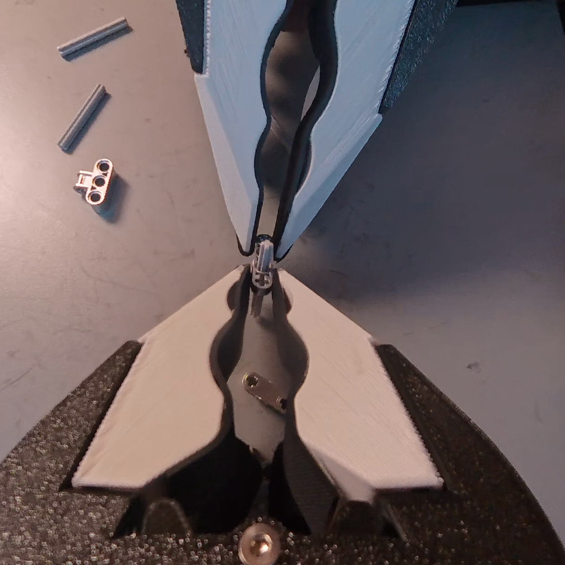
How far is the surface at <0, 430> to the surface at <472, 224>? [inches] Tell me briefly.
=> That's roughly 9.1 inches.
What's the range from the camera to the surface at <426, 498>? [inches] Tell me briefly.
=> 2.4 inches, roughly.
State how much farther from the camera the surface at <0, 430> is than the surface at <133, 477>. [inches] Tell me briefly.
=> Close to 2.8 inches.
